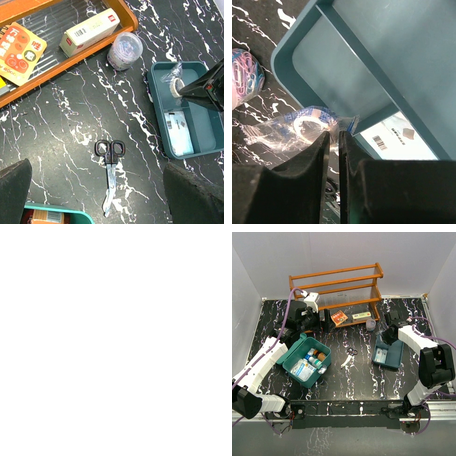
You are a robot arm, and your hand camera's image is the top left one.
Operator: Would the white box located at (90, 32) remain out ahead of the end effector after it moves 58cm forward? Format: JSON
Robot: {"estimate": false}
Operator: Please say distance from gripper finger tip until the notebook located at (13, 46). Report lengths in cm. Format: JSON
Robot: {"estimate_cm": 34.5}
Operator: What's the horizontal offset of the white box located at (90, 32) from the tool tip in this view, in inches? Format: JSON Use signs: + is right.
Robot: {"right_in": -0.6}
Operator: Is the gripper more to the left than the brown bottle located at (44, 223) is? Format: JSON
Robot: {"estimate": false}
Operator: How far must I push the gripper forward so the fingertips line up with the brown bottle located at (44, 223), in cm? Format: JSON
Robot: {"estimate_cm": 3.4}
